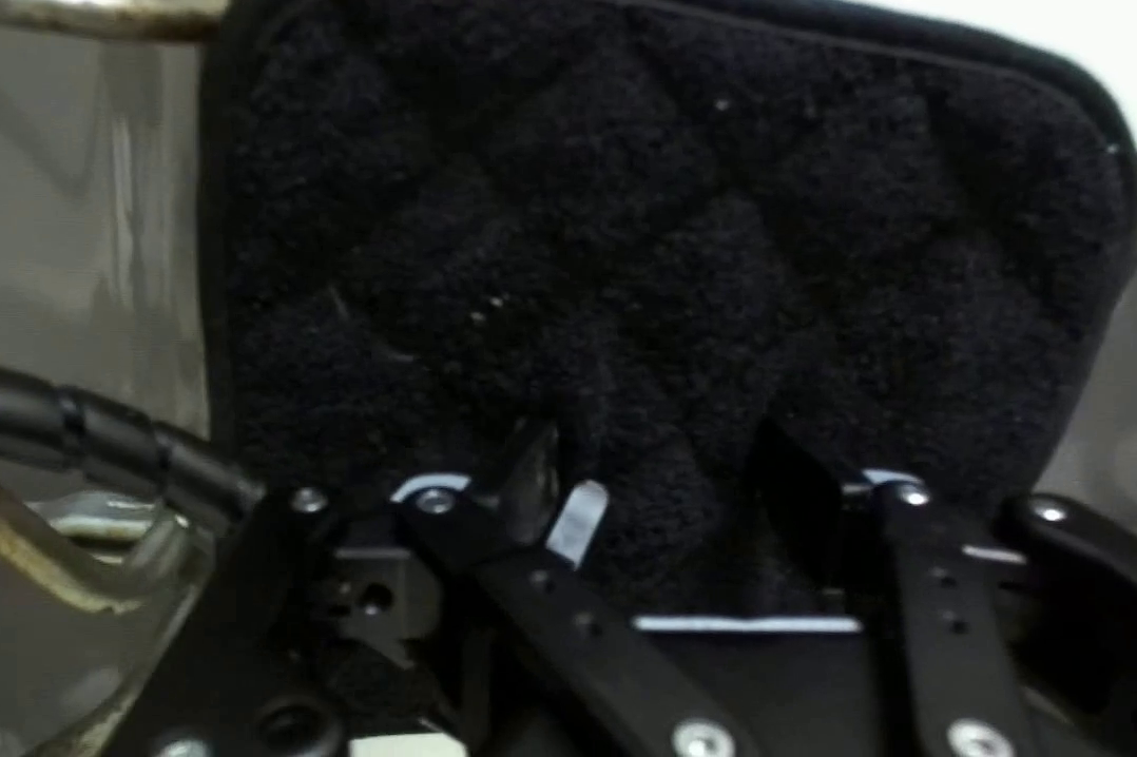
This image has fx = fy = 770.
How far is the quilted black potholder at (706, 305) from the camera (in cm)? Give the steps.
Physical size ≈ 17.0 cm
Endpoints: (204, 305), (1111, 305)
Size in pixels = 1111 - 204 = 907 px
Distance = focal length · physical size / size in pixels = 770 · 17.0 / 907 = 14.4 cm
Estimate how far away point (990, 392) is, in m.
0.153
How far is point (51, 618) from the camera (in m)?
0.200
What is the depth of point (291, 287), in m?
0.137
